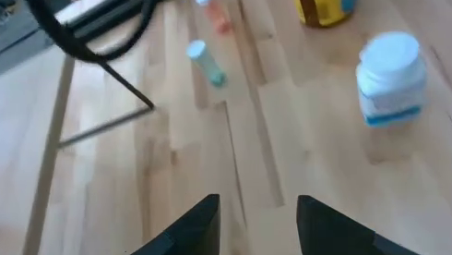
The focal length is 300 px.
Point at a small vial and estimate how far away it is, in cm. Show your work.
Position in the image: (197, 52)
Edge pixels: (191, 41), (220, 86)
Size in pixels = sqrt((220 - 191)**2 + (86 - 41)**2) = 54 px
True size ~ 6.7 cm
Depth = focal length * true size / size in pixels = 300 * 6.7 / 54 = 37.2 cm
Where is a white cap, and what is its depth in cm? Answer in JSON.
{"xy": [390, 54], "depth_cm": 22.7}
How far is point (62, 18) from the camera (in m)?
0.68
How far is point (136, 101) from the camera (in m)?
0.46
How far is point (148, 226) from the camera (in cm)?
35.8
